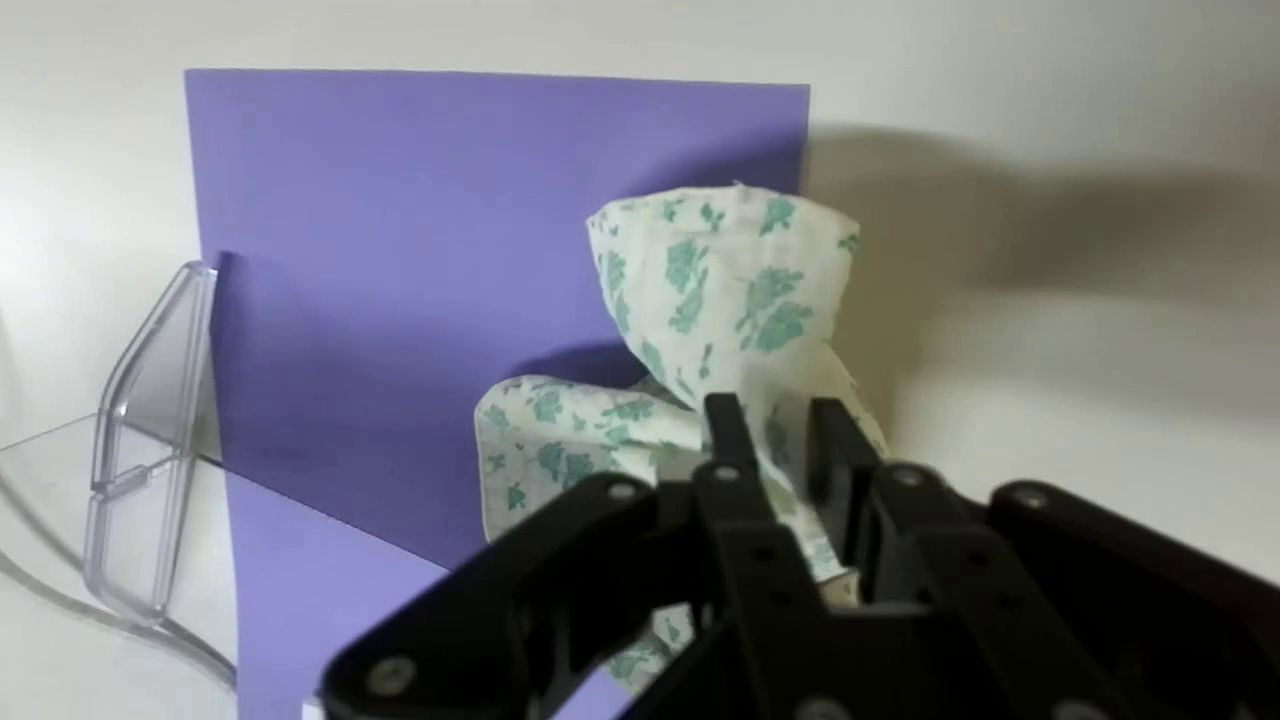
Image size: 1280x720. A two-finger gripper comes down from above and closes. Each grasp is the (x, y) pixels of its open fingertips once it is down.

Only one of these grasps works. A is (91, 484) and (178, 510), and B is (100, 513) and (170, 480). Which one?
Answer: A

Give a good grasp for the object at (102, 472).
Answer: [[83, 482], [186, 520]]

